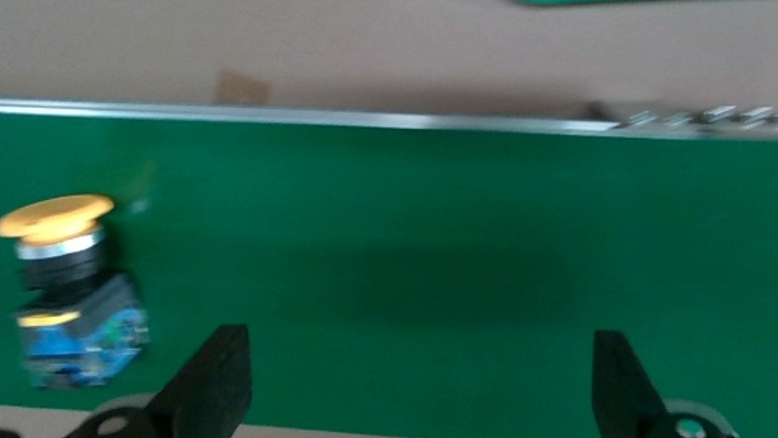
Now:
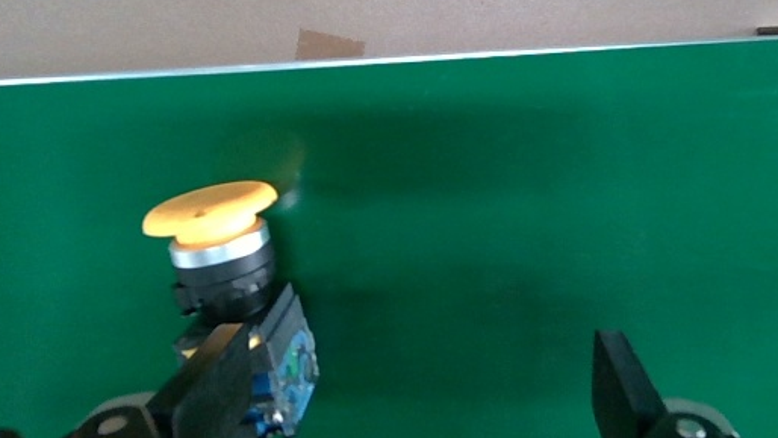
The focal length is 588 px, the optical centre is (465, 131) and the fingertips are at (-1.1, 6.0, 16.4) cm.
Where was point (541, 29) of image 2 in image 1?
[417, 84]
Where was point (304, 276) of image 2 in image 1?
[141, 267]
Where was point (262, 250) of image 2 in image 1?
[92, 248]
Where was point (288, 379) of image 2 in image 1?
[104, 344]
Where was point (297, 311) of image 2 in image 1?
[126, 294]
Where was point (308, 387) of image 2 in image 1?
[130, 351]
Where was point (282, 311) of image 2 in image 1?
[107, 293]
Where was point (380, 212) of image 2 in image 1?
[222, 227]
